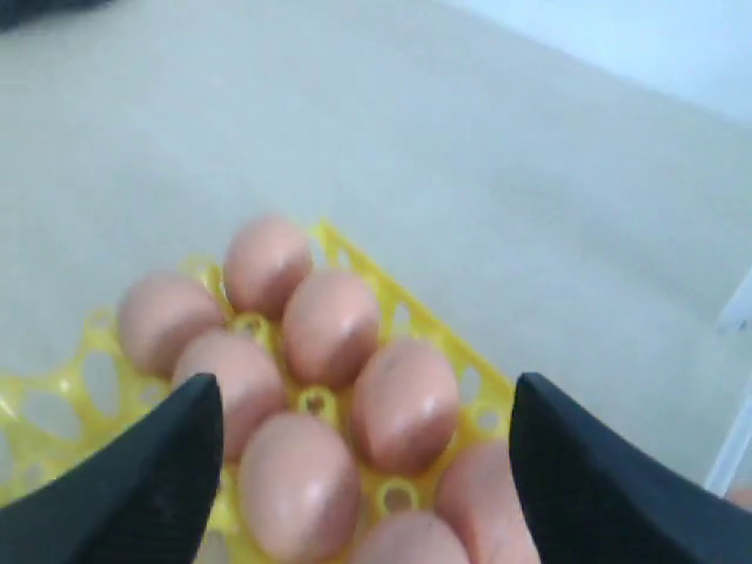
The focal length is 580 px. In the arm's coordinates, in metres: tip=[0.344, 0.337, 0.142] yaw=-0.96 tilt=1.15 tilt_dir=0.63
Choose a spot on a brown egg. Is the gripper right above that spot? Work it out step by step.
Brown egg: pixel (405, 393)
Spot straight below the gripper: (374, 556)
Gap right in the image: about 0.011 m
Gap up in the image: about 0.054 m
Image right, in the arm's axes = (cos(yaw), sin(yaw)) = (cos(-0.96), sin(-0.96)) = (0.574, -0.819)
Image up, in the arm's axes = (-sin(yaw), cos(yaw)) = (0.819, 0.574)
Move = gap right * image right + gap up * image up = 0.011 * (0.574, -0.819) + 0.054 * (0.819, 0.574) = (0.051, 0.022) m
Target = tip + move = (0.344, 0.337) + (0.051, 0.022) = (0.395, 0.359) m
Distance to move = sqrt(0.051^2 + 0.022^2) = 0.056 m
Lined up (within 0.02 m)? 0.056 >= 0.02, so no
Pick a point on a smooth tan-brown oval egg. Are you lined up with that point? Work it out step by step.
Smooth tan-brown oval egg: pixel (168, 308)
Spot straight below the gripper: (374, 556)
Gap right in the image: about -0.085 m
Gap up in the image: about 0.093 m
Image right, in the arm's axes = (cos(yaw), sin(yaw)) = (cos(-0.96), sin(-0.96)) = (0.574, -0.819)
Image up, in the arm's axes = (-sin(yaw), cos(yaw)) = (0.819, 0.574)
Move = gap right * image right + gap up * image up = -0.085 * (0.574, -0.819) + 0.093 * (0.819, 0.574) = (0.027, 0.123) m
Target = tip + move = (0.344, 0.337) + (0.027, 0.123) = (0.371, 0.460) m
Distance to move = sqrt(0.027^2 + 0.123^2) = 0.126 m
Lined up (within 0.02 m)? 0.126 >= 0.02, so no
